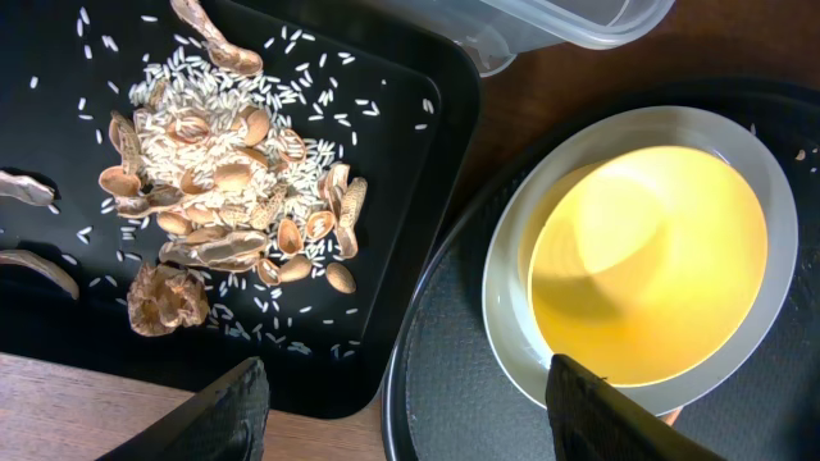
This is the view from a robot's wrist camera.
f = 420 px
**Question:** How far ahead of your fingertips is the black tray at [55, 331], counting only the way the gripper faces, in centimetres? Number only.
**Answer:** 8.5

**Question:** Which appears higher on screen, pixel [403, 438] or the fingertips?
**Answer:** the fingertips

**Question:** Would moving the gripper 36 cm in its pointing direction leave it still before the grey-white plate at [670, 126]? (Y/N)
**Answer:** N

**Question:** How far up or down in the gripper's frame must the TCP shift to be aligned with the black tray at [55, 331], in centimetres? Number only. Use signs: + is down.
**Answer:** 5.8

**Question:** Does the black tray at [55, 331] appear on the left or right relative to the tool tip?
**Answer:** left

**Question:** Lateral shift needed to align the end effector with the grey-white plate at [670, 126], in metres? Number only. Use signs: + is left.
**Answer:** -0.139

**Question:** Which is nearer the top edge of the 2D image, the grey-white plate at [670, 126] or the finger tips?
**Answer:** the grey-white plate at [670, 126]

